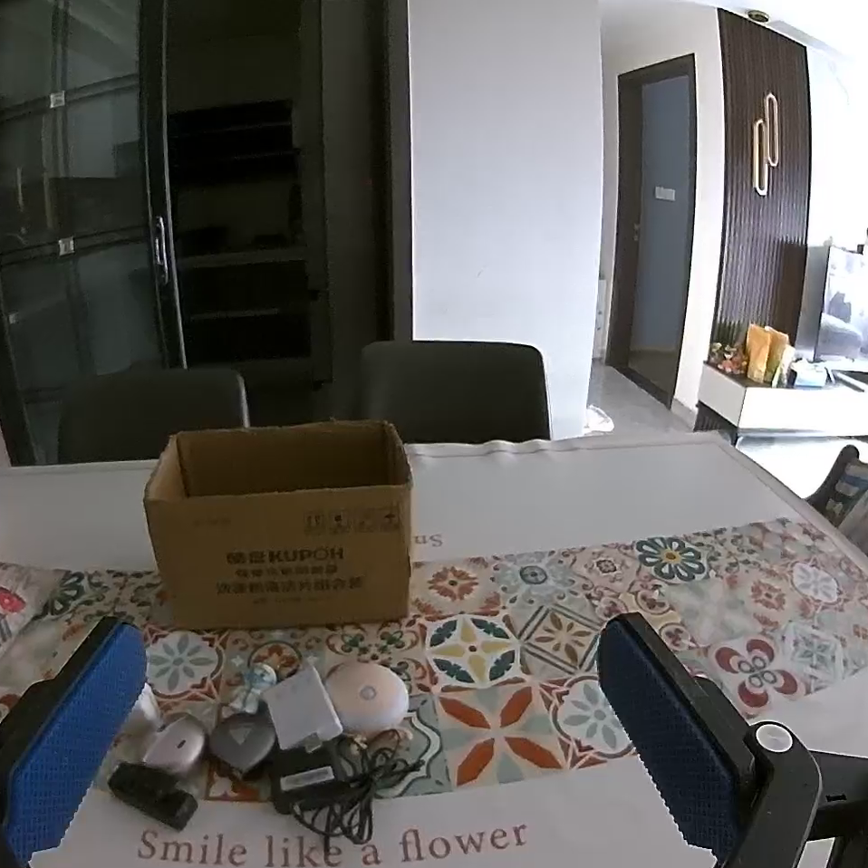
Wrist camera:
If the cardboard box @ [273, 526] were pushed a little toward the left edge of the frame, would it get farther from the centre? -> Yes.
If this photo were rotated 90 degrees clockwise, would the grey mouse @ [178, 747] end up nearer the top or bottom? -> Top.
If the robot was trying to centre the cardboard box @ [273, 526], did its aim overshoot to the left? -> No.
